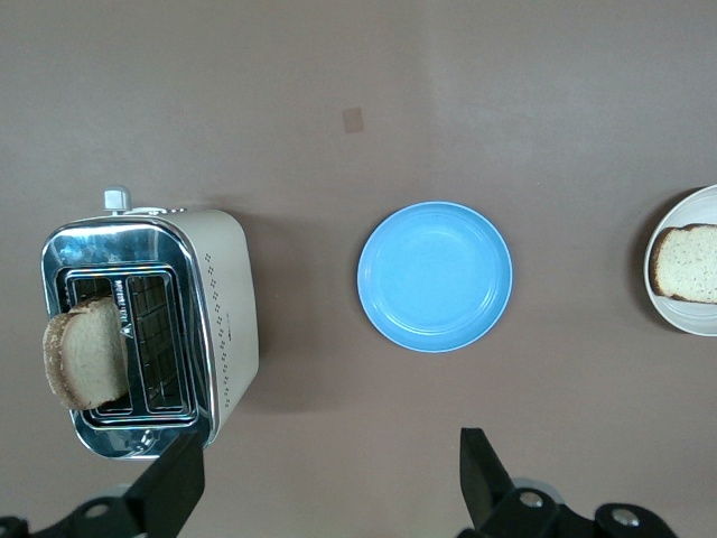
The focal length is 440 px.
1. What's the z-distance of the slice at (x=686, y=262) from the camera? Use centimetres. Number only.
54.9
2. the depth at the surface at (x=280, y=465)? Use centimetres. Number only.
64.3
3. I want to know how far the surface at (x=71, y=105) is from the camera. Use centimetres. Number only.
55.1
